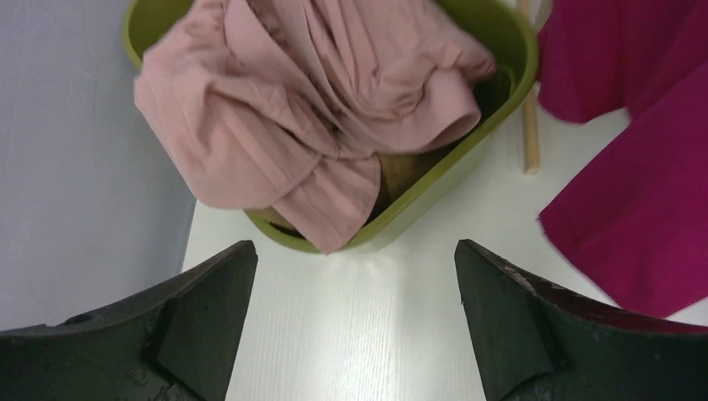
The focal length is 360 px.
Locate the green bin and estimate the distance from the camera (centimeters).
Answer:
[434,180], 26.5 centimeters

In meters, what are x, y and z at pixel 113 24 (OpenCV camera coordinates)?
(-0.276, -0.199, 0.400)

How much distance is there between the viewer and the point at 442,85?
0.239 m

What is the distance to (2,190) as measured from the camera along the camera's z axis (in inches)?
11.99

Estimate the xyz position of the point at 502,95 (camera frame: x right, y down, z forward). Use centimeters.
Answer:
(13.3, -9.9, 33.5)

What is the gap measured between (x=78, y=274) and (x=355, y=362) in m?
0.305

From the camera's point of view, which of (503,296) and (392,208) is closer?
(503,296)

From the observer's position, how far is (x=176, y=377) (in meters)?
0.084

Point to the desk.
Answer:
(392,334)

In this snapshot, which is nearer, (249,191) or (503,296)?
(503,296)

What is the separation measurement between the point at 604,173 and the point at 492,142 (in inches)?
13.18

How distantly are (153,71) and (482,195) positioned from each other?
348 mm

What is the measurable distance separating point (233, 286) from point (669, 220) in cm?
14.2

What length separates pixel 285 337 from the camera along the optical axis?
1.372 ft

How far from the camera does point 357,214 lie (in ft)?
0.865

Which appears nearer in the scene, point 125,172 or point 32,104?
point 32,104

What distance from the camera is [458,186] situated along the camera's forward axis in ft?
1.420

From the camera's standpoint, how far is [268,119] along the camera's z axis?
9.57 inches

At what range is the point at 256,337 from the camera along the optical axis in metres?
0.424
